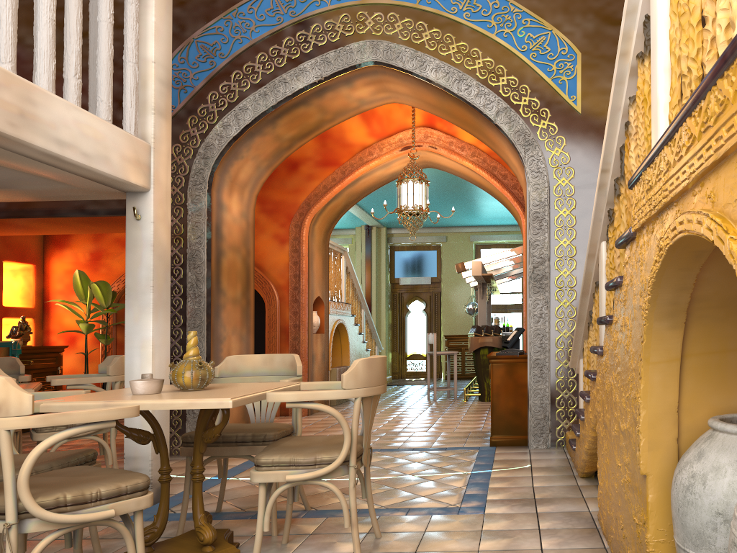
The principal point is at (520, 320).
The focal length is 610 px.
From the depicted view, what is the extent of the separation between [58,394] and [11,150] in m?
1.52

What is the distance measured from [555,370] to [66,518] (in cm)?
497

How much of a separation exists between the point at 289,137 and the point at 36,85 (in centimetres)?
413

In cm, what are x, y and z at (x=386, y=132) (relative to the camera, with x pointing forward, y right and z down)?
(1006, -219, -308)

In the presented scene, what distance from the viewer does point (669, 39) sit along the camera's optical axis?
7.91 ft

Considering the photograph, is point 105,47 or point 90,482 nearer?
point 90,482

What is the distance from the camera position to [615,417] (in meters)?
3.40

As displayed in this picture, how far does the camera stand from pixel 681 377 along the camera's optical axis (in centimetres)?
258

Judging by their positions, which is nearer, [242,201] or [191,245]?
[191,245]

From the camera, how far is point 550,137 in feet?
22.9

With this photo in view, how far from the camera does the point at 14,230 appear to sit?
767 cm

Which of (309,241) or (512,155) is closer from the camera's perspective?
(512,155)

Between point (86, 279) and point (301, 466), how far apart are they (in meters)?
8.57

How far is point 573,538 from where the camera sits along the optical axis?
12.5 feet

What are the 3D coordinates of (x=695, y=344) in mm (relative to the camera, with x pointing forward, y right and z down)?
(2543, 746, 100)

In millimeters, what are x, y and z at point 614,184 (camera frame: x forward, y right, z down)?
(3786, 591, -838)

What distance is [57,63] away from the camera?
6996 mm

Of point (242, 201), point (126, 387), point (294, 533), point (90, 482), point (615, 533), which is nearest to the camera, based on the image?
point (90, 482)

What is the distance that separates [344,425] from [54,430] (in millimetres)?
3182

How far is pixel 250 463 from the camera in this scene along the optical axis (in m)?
6.35

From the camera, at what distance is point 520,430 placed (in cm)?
699

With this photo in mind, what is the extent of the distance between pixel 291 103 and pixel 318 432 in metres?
4.22

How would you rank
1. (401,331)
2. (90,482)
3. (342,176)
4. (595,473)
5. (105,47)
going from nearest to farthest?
(90,482) → (105,47) → (595,473) → (342,176) → (401,331)
